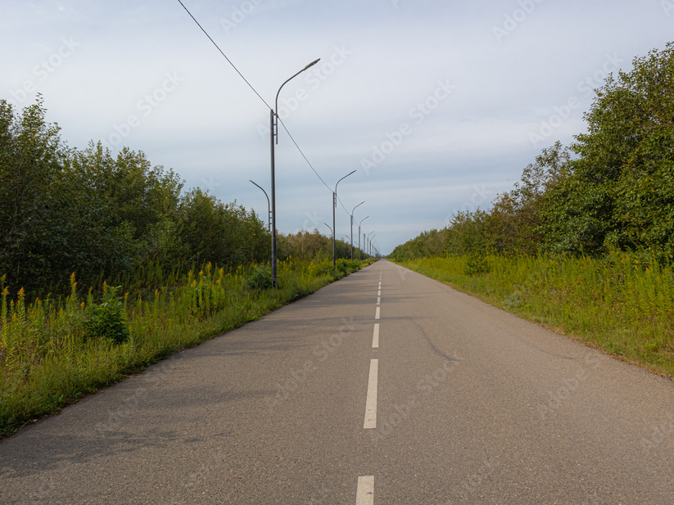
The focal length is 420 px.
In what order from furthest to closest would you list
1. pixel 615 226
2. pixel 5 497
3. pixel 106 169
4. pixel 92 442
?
pixel 106 169, pixel 615 226, pixel 92 442, pixel 5 497

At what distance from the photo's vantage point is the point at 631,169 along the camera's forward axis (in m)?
12.5

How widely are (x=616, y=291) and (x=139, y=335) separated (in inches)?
393

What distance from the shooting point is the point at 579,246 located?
13.4m

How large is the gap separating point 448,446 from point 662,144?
37.0 ft

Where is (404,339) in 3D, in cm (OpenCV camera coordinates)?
(133, 172, 827)

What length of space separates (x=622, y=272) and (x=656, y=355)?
435 cm

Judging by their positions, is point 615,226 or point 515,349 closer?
point 515,349

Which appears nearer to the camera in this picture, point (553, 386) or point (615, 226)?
point (553, 386)

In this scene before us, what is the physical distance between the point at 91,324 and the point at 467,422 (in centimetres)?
630

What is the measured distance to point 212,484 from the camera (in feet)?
9.86

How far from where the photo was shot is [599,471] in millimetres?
2995

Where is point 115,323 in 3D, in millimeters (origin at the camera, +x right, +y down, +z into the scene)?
(-3809, 1232, 7377)

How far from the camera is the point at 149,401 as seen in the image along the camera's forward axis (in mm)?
4912

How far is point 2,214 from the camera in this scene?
11.5 metres

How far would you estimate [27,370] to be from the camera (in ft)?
18.9

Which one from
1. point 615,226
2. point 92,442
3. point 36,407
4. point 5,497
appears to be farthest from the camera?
point 615,226

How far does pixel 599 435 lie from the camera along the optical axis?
3593mm

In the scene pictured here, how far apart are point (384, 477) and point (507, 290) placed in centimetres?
1417

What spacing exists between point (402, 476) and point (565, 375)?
3.58 metres

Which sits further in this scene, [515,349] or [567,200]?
[567,200]

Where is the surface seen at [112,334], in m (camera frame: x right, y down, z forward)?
(-3.81, 1.40, 7.29)

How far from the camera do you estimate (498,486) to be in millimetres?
2824
